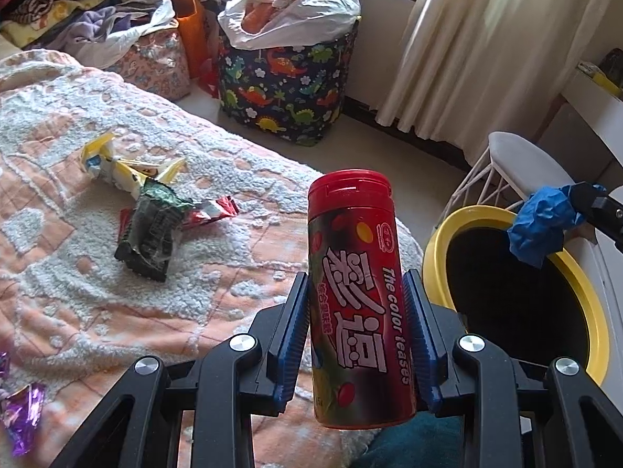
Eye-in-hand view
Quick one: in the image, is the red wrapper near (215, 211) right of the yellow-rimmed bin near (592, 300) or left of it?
Left.
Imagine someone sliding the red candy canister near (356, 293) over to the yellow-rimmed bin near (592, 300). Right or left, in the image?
Right.
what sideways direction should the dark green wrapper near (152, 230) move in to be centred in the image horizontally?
Right.
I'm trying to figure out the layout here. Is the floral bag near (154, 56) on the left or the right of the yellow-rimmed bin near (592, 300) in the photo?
Left.
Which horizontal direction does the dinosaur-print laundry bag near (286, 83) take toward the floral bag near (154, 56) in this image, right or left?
Left.
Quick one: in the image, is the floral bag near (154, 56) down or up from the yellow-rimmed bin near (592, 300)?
Up.
